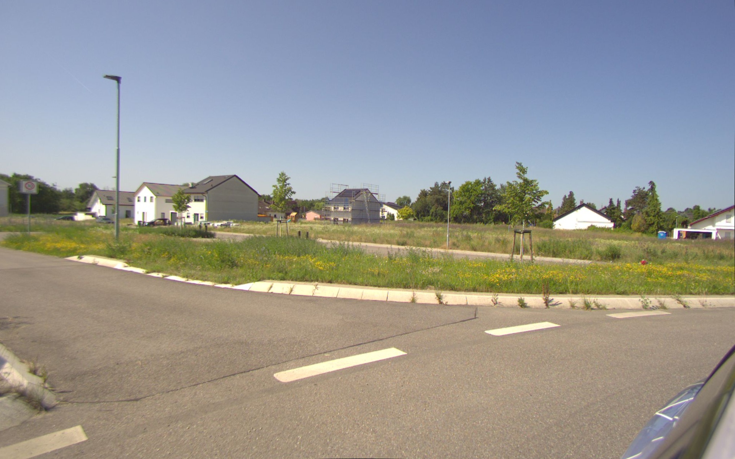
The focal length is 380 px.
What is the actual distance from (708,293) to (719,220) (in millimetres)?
87820

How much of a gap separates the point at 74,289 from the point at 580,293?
1023cm

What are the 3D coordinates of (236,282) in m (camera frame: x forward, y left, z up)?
(8.64, 2.87, -1.26)

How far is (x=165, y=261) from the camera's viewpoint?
11.6 metres

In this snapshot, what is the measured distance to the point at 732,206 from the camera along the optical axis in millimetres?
69674

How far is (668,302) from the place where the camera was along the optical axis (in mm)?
7540

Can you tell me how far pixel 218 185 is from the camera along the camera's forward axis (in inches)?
2517

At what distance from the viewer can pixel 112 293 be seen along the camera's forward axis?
23.9 feet

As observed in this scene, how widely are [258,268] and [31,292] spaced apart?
445cm

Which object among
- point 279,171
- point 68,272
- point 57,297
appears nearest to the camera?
point 57,297

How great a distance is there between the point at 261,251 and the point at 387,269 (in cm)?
417

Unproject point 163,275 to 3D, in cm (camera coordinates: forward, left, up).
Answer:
(968, 507, -125)

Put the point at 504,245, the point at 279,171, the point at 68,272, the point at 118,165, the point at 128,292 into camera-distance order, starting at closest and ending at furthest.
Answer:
1. the point at 128,292
2. the point at 68,272
3. the point at 118,165
4. the point at 279,171
5. the point at 504,245

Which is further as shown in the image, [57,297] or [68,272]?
[68,272]

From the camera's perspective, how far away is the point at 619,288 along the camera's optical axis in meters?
8.04

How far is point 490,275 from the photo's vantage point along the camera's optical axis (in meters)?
8.50

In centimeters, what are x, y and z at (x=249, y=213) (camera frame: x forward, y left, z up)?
(6886, 2054, 209)

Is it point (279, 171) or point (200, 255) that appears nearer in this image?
point (200, 255)

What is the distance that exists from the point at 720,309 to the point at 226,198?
65.6 meters

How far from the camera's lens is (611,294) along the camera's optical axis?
25.2 ft

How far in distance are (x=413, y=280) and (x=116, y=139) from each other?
43.7 feet

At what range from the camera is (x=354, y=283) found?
26.8 feet

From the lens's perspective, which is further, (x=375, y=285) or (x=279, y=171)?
(x=279, y=171)
